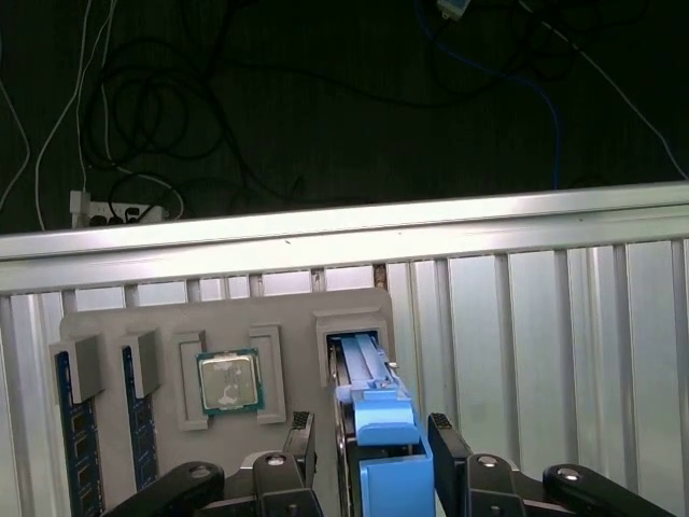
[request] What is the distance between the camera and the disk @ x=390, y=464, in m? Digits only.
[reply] 0.114
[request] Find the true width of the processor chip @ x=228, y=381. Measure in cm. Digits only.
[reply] 3.6
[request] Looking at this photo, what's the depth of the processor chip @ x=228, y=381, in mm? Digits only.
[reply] 251
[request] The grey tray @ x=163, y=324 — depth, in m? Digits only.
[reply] 0.259
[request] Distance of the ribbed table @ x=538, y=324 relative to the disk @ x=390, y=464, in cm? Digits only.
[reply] 20.2
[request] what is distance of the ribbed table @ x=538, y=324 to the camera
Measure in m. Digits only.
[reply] 0.279
